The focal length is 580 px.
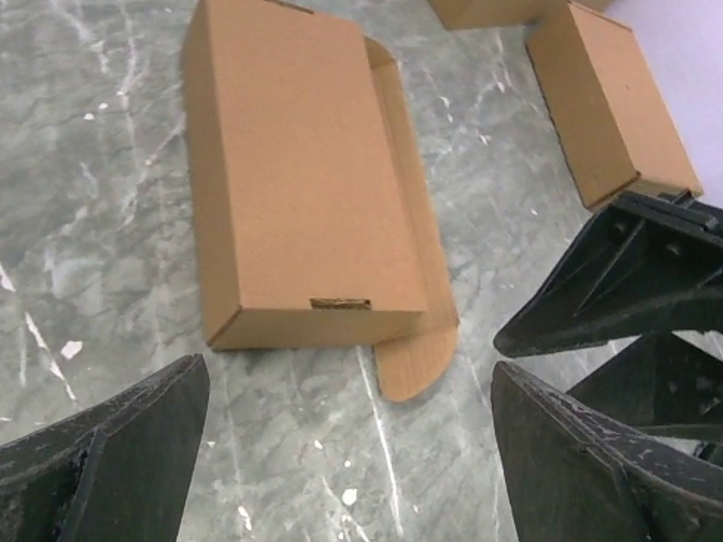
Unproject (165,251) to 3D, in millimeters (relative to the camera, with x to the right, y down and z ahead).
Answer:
(-95, -9, 278)

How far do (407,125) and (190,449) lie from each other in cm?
26.6

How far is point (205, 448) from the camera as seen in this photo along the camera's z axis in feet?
0.810

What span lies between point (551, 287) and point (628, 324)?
0.112ft

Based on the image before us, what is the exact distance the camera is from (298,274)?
247mm

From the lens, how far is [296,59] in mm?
302

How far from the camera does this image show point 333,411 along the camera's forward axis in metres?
0.285

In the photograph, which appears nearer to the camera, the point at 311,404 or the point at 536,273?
the point at 311,404

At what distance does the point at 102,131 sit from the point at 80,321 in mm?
102

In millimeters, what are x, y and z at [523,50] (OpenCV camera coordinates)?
(148, -202, 541)

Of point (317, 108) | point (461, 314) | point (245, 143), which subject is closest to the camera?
point (245, 143)

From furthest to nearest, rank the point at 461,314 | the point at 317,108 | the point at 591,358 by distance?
1. the point at 591,358
2. the point at 461,314
3. the point at 317,108

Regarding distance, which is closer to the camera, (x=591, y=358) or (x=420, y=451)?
(x=420, y=451)

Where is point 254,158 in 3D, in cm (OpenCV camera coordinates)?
(-4.8, -5.0, 26.2)

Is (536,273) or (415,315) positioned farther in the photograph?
(536,273)

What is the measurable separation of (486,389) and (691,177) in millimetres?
287

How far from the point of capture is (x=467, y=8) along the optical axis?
1.547 feet

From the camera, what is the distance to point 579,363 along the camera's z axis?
1.295 ft

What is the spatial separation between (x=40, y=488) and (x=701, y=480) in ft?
0.266

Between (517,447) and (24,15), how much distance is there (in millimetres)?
319

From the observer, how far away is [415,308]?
27.0cm

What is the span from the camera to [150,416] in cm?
10.5

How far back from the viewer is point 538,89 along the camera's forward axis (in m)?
0.525
